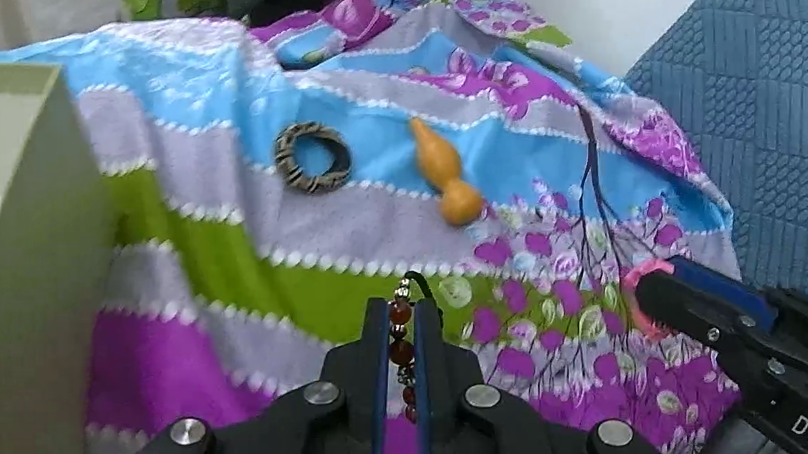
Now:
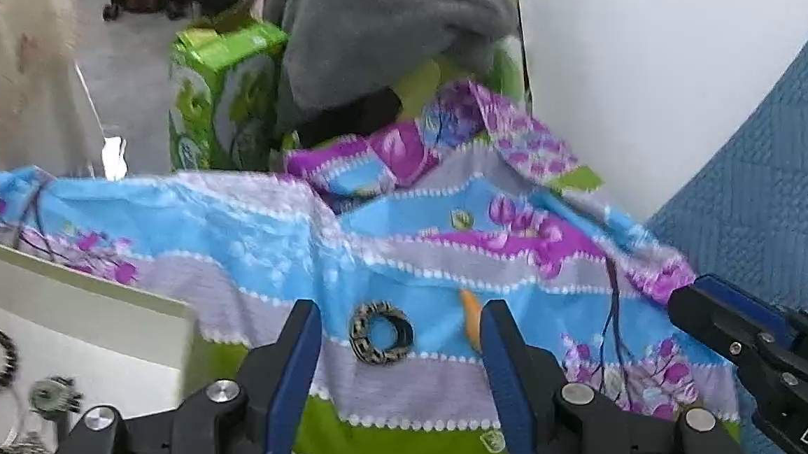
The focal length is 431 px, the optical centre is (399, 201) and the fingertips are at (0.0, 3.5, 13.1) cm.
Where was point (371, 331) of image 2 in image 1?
[300, 154]
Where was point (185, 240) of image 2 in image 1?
[100, 77]
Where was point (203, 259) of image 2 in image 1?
[115, 88]
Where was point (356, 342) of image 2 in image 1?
[281, 162]
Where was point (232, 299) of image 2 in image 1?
[141, 125]
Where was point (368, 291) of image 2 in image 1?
[299, 112]
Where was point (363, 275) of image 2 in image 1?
[293, 96]
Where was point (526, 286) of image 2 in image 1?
[488, 121]
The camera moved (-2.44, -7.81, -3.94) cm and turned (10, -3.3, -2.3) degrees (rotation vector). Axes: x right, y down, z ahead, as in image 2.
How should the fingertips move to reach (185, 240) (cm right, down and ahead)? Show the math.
Same point in image 1: (100, 77)
Lens distortion: too large to triangulate
Depth ≈ 29.3 cm
Right of the camera ≈ -15.9 cm
Down from the camera ≈ 3.0 cm
From the fingertips = (right, down, depth) − fingertips = (-15.9, 3.0, 29.3) − (0.0, 3.5, 13.1) = (-15.9, -0.5, 16.2) cm
Between the fingers? no
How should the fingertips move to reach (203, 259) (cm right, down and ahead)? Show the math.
Same point in image 1: (115, 88)
Lens distortion: too large to triangulate
Depth ≈ 28.5 cm
Right of the camera ≈ -14.0 cm
Down from the camera ≈ 4.2 cm
From the fingertips = (right, down, depth) − fingertips = (-14.0, 4.2, 28.5) − (0.0, 3.5, 13.1) = (-14.0, 0.7, 15.4) cm
Between the fingers? no
